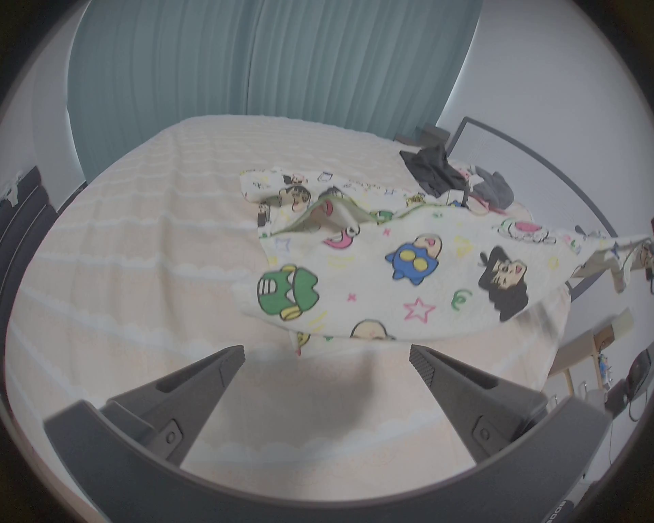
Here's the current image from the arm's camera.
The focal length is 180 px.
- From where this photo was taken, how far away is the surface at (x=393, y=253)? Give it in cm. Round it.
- The surface at (x=393, y=253) sits about 16 centimeters away.
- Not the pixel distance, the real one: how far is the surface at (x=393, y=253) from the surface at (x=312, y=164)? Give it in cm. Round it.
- Around 35 centimeters.
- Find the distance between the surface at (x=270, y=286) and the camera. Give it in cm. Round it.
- Around 14 centimeters.
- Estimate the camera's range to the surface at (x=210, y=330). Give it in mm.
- Around 126 millimeters.
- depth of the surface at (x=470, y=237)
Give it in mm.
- Maybe 140 millimeters.
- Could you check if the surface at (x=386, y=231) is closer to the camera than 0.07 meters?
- No
